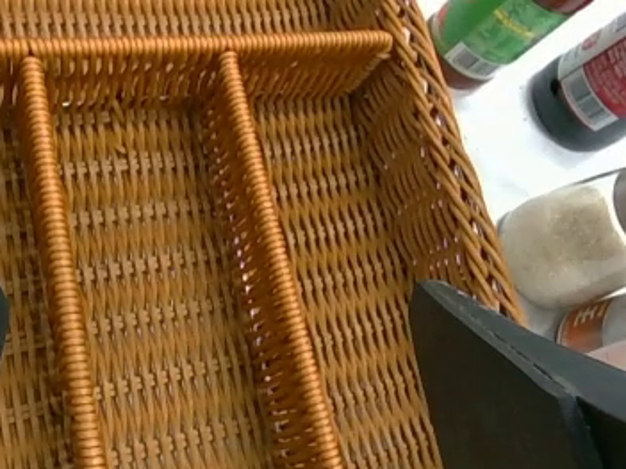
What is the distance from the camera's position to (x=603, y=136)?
0.430m

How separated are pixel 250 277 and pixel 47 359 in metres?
0.093

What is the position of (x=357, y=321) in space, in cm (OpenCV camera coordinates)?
(2.1, 4.2, 34.4)

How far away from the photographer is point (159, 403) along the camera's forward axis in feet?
0.956

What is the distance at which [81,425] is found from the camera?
22.5cm

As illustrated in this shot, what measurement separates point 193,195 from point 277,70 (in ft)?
0.235

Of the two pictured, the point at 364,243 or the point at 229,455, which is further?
the point at 364,243

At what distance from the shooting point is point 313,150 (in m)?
0.363

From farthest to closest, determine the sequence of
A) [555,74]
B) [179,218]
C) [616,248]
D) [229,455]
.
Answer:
[555,74] → [616,248] → [179,218] → [229,455]

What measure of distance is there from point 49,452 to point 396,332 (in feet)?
0.564

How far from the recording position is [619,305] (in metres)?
0.366

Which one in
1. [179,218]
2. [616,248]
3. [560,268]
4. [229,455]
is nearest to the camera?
[229,455]

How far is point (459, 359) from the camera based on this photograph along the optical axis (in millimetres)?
123

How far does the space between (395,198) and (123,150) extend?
0.138 m

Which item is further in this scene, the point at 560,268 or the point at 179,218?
the point at 560,268

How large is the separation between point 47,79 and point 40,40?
0.076 feet

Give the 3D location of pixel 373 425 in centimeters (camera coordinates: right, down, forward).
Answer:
(2.7, 8.9, 33.1)

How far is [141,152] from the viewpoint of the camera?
1.051 feet

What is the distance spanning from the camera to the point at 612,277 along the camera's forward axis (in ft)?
1.189

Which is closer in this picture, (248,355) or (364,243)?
(248,355)

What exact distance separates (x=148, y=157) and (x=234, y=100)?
2.26 inches

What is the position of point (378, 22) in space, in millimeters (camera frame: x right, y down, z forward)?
(33, -107, 354)

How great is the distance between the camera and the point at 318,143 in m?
0.365
